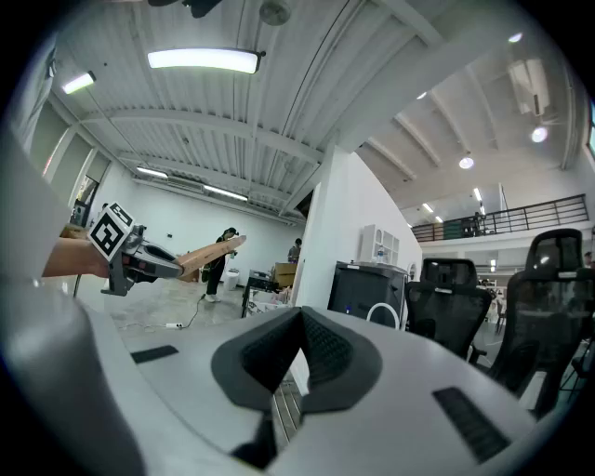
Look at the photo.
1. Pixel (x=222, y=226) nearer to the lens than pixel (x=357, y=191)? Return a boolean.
False
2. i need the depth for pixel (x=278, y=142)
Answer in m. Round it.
1.7 m.
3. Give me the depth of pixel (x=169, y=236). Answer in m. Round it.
3.7 m.
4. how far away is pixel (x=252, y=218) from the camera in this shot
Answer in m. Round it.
4.6 m.
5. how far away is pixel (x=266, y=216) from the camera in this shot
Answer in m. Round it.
4.6 m.
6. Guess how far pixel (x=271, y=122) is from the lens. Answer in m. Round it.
1.6 m.
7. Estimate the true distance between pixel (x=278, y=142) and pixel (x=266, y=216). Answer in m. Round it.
3.0 m.
